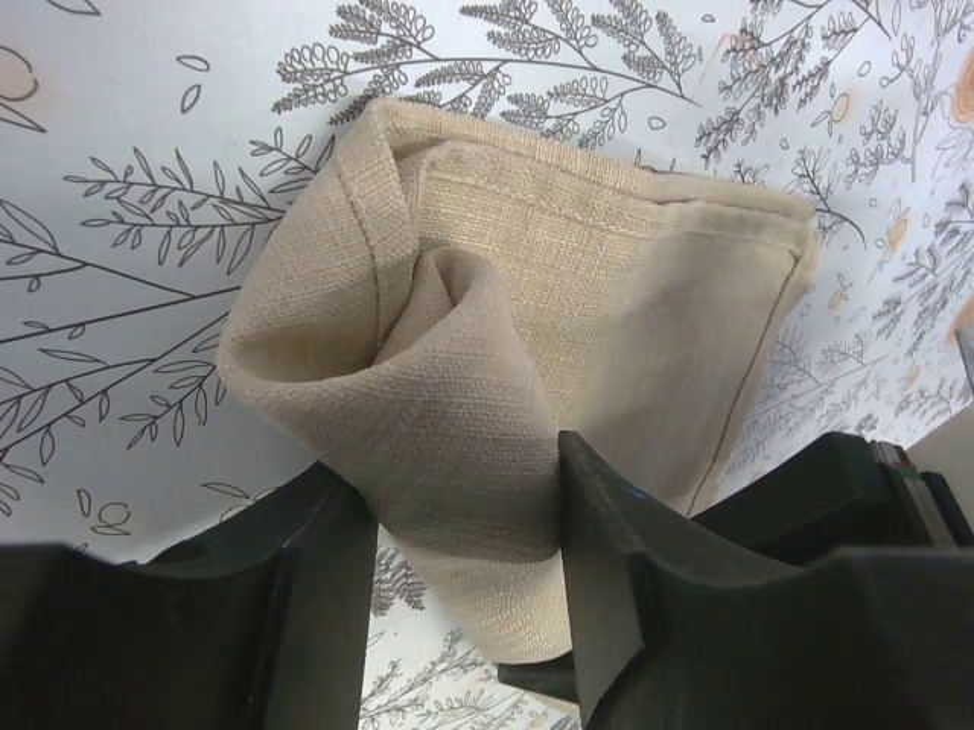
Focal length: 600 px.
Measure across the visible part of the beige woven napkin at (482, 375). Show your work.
Actual span ≈ 10.2 cm
Edges: (402, 549), (587, 153)
Span in pixels = √((587 − 402)² + (549 − 153)²) = 437 px
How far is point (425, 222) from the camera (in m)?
0.129
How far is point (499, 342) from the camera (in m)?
0.115
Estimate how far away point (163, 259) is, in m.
0.107
